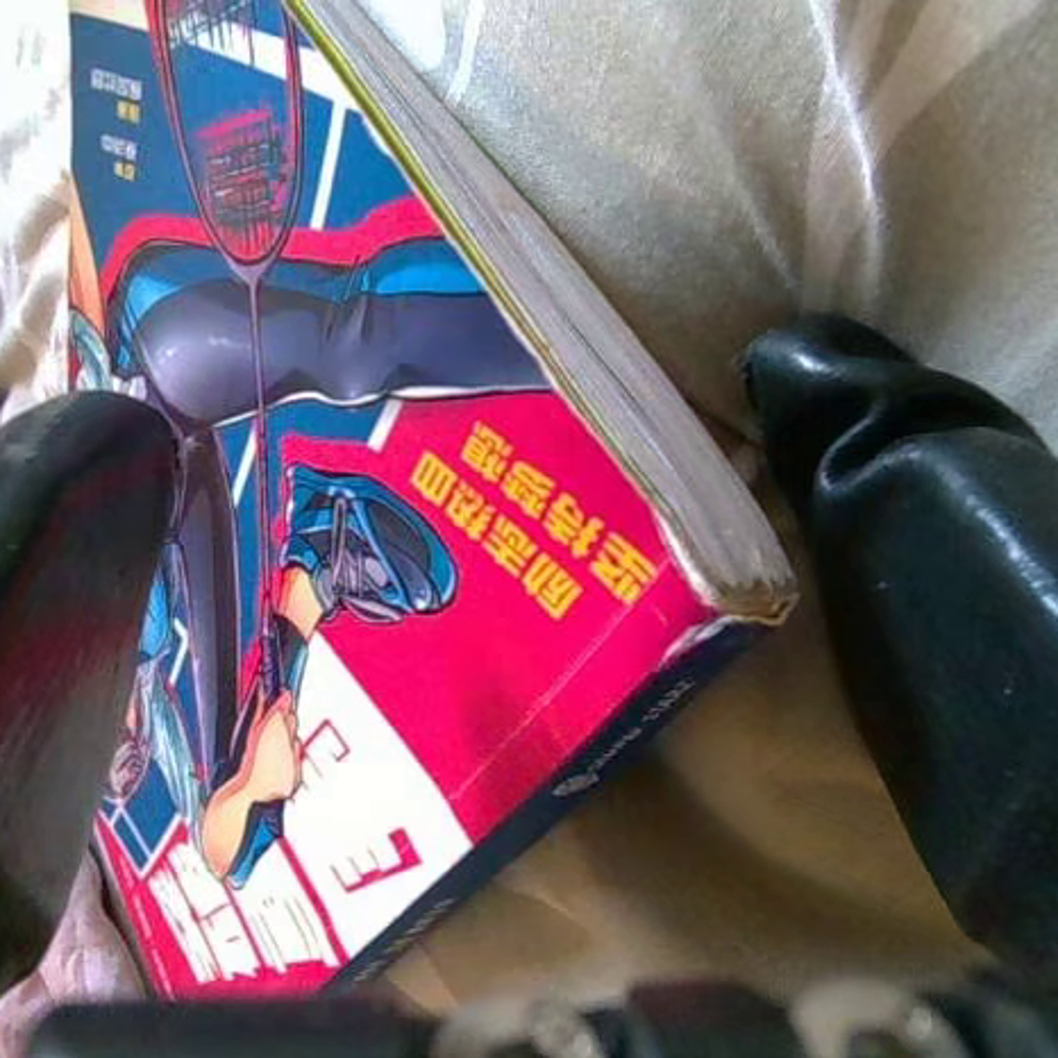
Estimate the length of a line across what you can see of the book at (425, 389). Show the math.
True span ≈ 10.1 cm
Opposite edges: (409, 80), (454, 903)
Span in pixels = sqrt((454 - 409)^2 + (903 - 80)^2) = 824 px
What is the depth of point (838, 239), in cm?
8.7
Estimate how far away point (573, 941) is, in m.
0.124
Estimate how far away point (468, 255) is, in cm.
8.8
